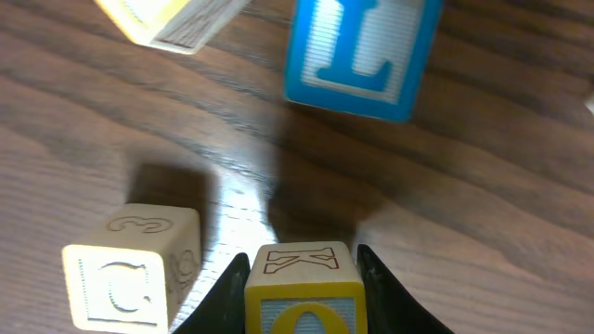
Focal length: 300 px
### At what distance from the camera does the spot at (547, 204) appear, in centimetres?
10.4

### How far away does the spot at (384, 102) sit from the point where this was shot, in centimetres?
6.9

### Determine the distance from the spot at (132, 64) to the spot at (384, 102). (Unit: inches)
3.2

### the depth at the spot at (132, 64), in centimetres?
9.9

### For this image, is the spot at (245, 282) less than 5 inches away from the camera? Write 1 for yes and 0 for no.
1

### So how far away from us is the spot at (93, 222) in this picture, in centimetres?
11.6

